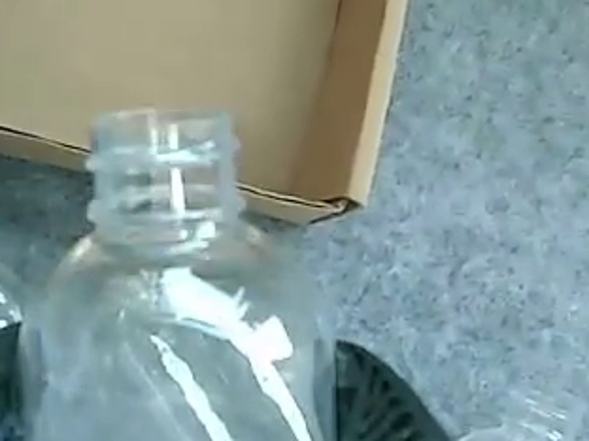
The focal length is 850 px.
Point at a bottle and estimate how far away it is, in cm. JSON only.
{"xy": [178, 359], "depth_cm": 10.7}
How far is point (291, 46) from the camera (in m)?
0.257
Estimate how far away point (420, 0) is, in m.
0.268
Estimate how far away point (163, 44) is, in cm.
25.0
